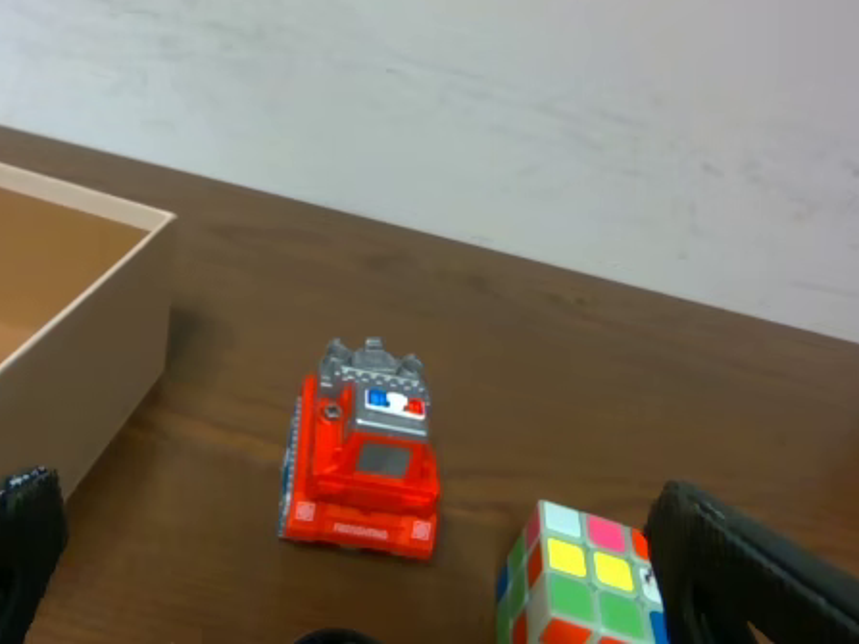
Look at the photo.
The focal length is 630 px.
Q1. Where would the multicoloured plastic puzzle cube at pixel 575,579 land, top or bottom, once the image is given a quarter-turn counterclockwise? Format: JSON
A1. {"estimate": "top"}

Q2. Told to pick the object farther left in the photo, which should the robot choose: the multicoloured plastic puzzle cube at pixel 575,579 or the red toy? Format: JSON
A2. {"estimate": "the red toy"}

